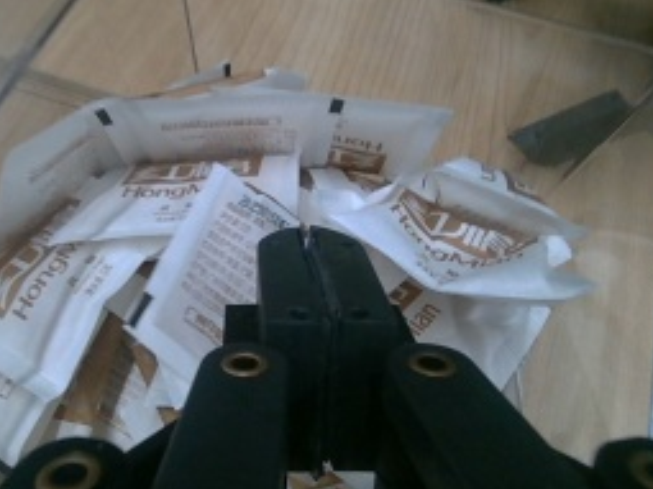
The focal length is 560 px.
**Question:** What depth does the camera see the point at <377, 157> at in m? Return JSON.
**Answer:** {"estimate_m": 0.181}

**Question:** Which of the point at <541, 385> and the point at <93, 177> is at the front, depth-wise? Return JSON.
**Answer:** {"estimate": "point at <541, 385>"}

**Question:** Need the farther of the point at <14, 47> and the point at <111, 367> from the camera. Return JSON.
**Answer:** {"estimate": "point at <111, 367>"}

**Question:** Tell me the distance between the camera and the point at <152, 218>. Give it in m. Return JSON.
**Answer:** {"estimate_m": 0.148}

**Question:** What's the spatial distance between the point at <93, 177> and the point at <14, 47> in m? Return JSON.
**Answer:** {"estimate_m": 0.062}

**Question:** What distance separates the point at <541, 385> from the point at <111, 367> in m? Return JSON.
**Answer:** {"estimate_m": 0.110}

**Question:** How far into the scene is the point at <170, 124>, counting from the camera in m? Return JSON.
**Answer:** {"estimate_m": 0.158}

